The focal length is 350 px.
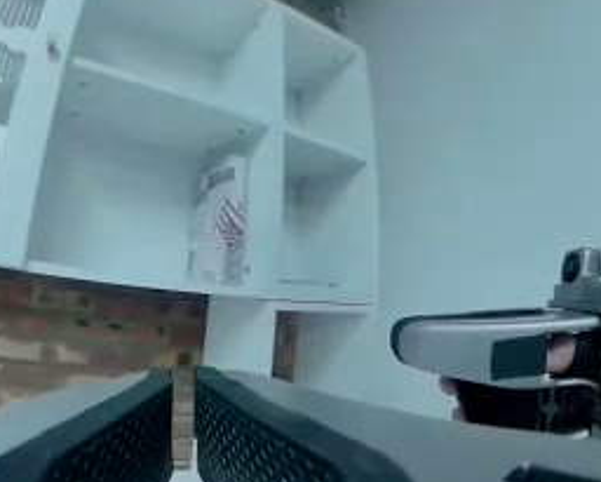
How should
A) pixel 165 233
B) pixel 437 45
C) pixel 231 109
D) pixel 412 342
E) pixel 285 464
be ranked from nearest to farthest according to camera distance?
pixel 285 464
pixel 412 342
pixel 231 109
pixel 165 233
pixel 437 45

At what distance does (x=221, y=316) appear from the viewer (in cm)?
73.5

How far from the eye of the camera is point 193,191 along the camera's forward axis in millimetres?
782

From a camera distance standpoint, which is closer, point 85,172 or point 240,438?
point 240,438

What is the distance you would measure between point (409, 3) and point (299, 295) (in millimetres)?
1142

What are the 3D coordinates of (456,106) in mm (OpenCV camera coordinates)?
(485, -381, 1062)

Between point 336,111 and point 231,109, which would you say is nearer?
point 231,109

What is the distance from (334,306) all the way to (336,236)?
8.64 inches

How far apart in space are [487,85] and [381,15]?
0.537m

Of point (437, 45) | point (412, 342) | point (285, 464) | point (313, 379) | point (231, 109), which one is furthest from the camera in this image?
point (437, 45)

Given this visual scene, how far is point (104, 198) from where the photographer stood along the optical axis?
64.3 cm

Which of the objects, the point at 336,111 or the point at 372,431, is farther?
the point at 336,111

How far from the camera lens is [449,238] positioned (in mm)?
1055

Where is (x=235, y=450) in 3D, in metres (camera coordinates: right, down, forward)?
(-0.014, 0.056, 0.089)

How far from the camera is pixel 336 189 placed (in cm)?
90.7

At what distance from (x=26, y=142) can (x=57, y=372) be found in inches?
20.33

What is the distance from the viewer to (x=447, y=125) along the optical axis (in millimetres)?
1080

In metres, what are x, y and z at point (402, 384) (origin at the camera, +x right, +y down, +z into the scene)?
(0.312, 0.417, 1.080)

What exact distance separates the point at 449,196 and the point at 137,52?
934mm

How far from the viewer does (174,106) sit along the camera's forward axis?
1.865 feet

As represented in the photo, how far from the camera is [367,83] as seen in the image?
89.7 centimetres

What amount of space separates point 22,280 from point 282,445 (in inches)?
29.15

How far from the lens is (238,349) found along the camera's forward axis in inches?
26.42
